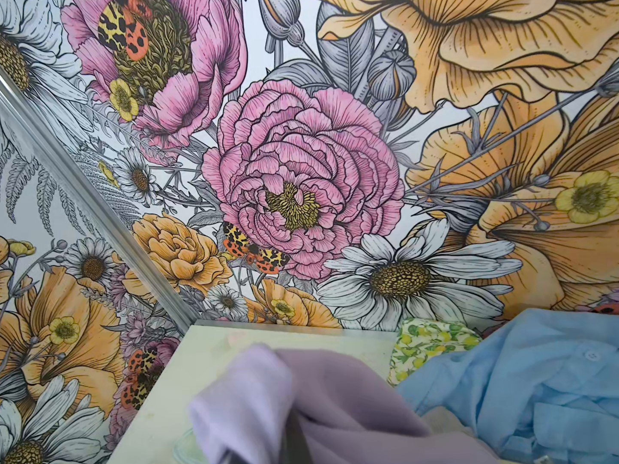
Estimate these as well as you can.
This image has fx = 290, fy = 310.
Operator: What's the length of the vector from the spot at column 9, row 226 to the spot at column 525, row 195? Answer in metres.
Robot: 0.86
Operator: Which of the spot at column 9, row 226 or the spot at column 345, row 12 is the shorter distance from the camera?
Robot: spot at column 345, row 12
Operator: Say the depth of the spot at column 443, row 377. Answer in metres.
Robot: 0.42
Operator: need distance the spot at column 156, row 214 to the spot at column 494, row 223
Answer in metres.
Robot: 0.64
Operator: Could you check if the spot at column 494, row 223 is closer to the camera than 0.9 m? Return a boolean.
Robot: True
Operator: Does the spot at column 515, row 201 lie farther from the camera than the spot at column 156, row 214? Return a boolean.
Robot: False
Operator: The spot at column 525, row 195 — depth? Answer in metres.
Robot: 0.41
Operator: How far do you reckon the spot at column 515, row 201 is from the spot at column 443, row 377? Answer in metres.
Robot: 0.24
